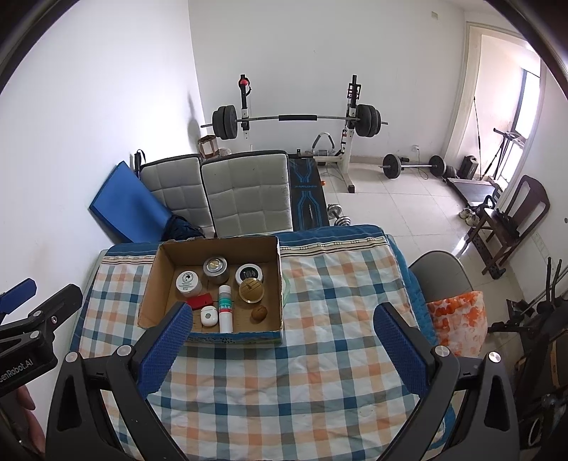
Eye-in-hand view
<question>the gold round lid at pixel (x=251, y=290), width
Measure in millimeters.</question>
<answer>63 millimeters</answer>
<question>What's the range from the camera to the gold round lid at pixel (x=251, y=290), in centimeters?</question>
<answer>53.3 centimeters</answer>
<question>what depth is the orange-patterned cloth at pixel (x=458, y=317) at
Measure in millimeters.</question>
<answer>414 millimeters</answer>
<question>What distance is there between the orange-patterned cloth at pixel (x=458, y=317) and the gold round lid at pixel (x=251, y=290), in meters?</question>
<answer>0.568 meters</answer>
